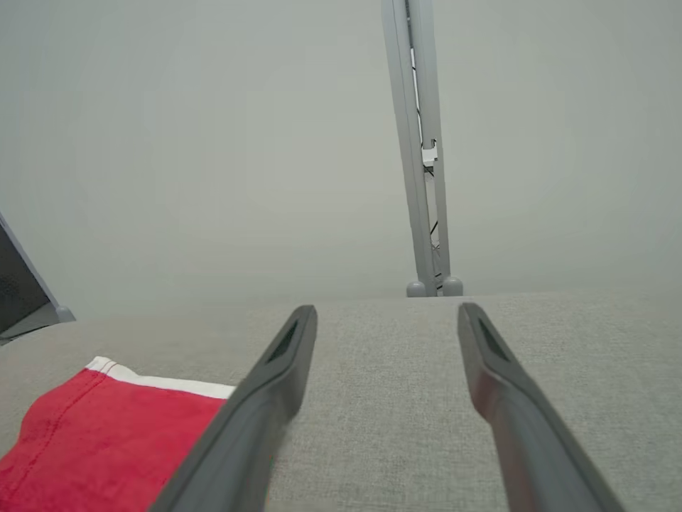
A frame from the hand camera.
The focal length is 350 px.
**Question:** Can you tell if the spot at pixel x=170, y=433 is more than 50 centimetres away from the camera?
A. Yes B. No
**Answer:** B

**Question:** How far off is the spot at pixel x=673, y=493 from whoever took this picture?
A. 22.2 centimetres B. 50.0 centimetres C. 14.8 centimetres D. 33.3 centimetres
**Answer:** C

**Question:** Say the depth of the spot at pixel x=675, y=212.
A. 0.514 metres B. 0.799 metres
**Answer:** A

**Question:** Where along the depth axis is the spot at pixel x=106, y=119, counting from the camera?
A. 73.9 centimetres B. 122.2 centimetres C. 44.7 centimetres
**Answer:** A

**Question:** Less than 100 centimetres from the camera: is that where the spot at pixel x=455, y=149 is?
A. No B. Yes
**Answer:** B

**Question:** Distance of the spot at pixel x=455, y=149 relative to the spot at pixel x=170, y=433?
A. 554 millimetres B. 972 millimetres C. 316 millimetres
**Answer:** A

